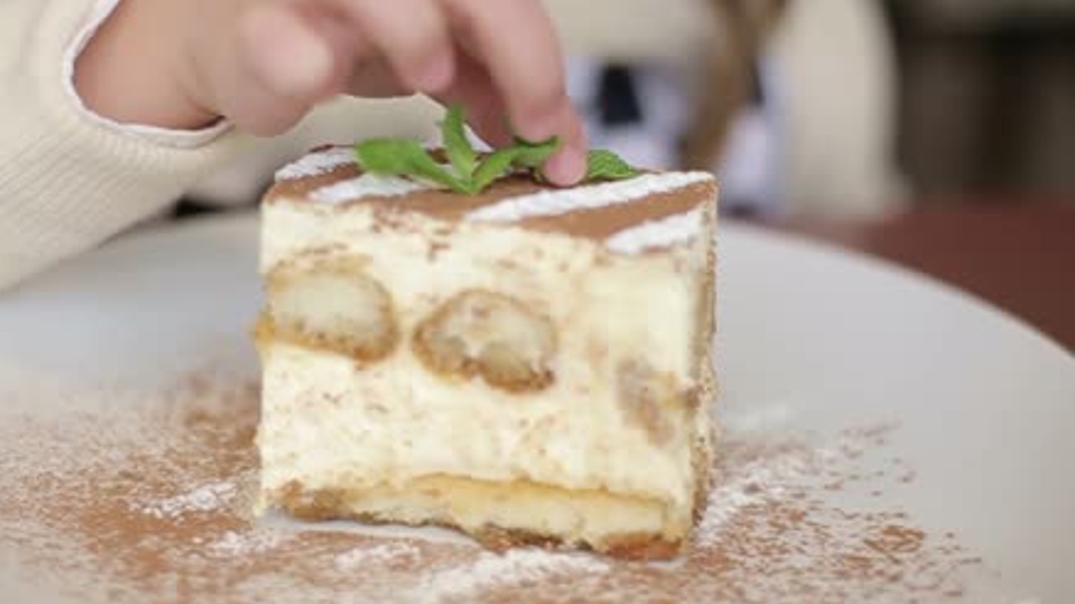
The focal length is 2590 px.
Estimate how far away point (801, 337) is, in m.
0.541
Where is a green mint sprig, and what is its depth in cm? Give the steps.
Location: (474, 163)
Edge pixels: (357, 155), (639, 173)
Size in the image = sqrt((639 - 357)**2 + (173 - 155)**2) = 283 px
True size ~ 5.0 cm
Depth = focal length * true size / size in the image = 2590 * 5.0 / 283 = 45.8 cm
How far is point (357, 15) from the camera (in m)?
0.433
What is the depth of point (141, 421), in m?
0.493
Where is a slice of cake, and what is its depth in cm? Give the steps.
Location: (487, 354)
Edge pixels: (261, 325), (712, 384)
Size in the image = sqrt((712 - 261)**2 + (384 - 325)**2) = 455 px
True size ~ 8.0 cm
Depth = focal length * true size / size in the image = 2590 * 8.0 / 455 = 45.5 cm
